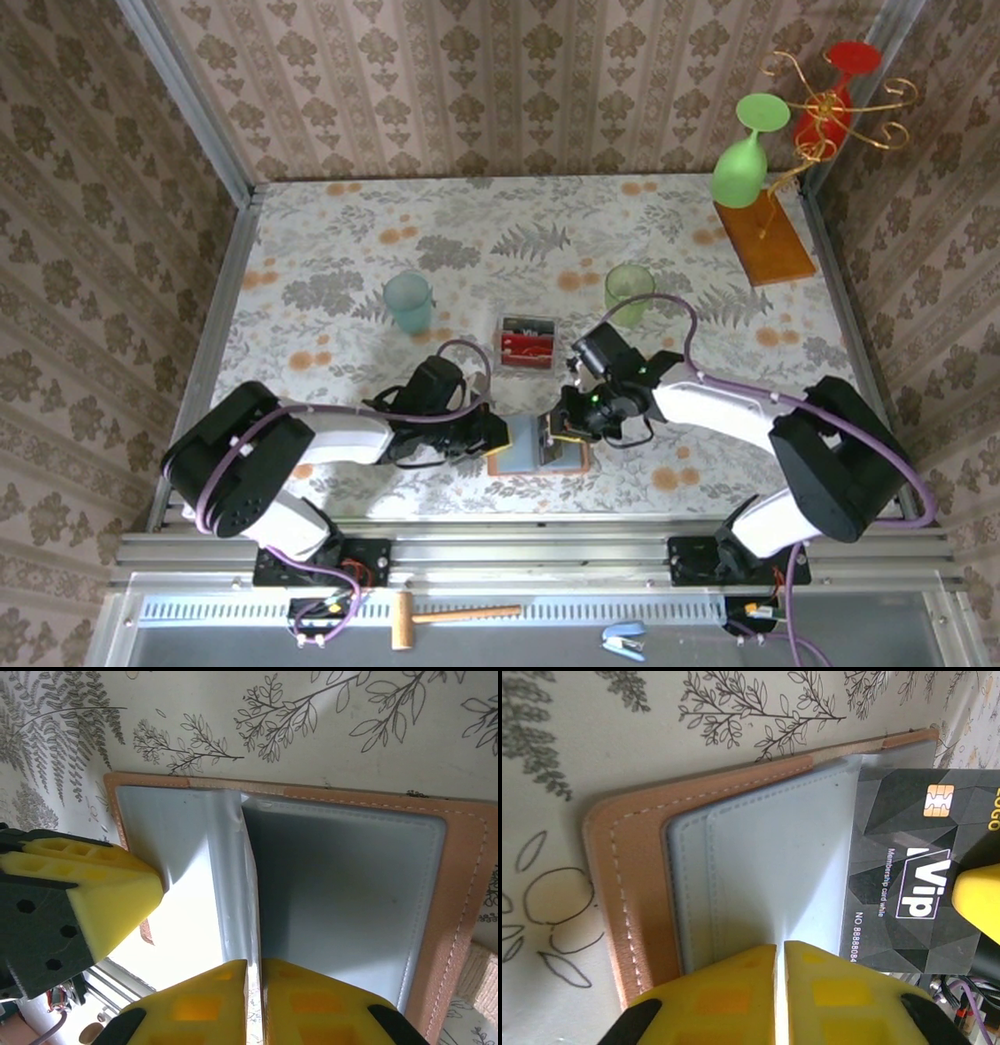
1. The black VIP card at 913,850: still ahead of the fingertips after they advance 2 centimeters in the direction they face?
Yes.
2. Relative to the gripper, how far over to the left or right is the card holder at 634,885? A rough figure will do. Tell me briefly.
For the card holder at 634,885: 3 centimeters to the left.
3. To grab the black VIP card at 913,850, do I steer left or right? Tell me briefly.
Right!
